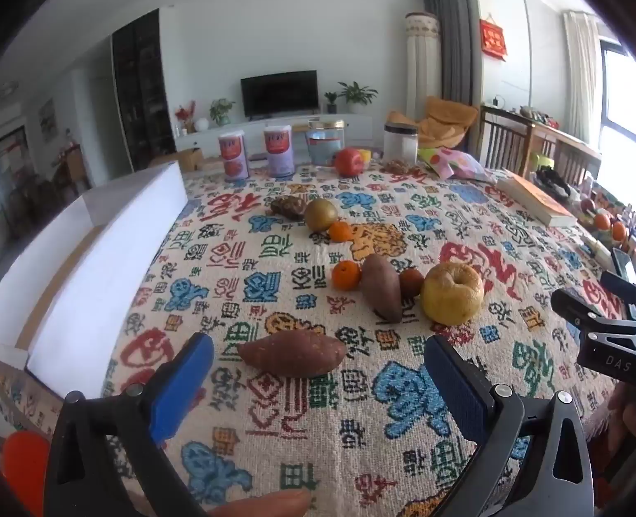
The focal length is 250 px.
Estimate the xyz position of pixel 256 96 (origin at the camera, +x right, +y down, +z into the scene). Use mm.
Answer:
(-698, -1842, 2419)

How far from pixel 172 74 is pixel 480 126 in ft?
11.142

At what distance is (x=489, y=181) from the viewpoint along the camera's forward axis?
1.756 ft

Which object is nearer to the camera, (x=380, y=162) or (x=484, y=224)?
(x=484, y=224)

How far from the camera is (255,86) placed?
234.1 cm

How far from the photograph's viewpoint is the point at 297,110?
2546 mm

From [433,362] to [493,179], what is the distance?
0.651 m

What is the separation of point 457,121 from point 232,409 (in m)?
2.564

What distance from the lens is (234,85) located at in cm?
233.1

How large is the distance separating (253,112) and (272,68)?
0.576m

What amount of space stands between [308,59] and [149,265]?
2.912 meters

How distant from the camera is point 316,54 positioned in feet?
7.107

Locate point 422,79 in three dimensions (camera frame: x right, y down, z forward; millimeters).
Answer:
(1123, -1917, 2065)

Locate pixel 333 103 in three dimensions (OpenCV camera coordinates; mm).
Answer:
(171, -1749, 2490)

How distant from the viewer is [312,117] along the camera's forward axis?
2.491 metres

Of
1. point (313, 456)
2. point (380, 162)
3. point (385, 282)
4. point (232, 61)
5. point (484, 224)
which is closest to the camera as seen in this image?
point (313, 456)

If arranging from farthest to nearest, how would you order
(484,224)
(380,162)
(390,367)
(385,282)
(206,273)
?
(380,162), (484,224), (206,273), (385,282), (390,367)

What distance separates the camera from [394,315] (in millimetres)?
226

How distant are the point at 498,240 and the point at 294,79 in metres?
2.846

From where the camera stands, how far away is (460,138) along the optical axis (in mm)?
1607

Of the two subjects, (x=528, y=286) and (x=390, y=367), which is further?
(x=528, y=286)

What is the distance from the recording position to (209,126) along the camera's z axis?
2576 mm
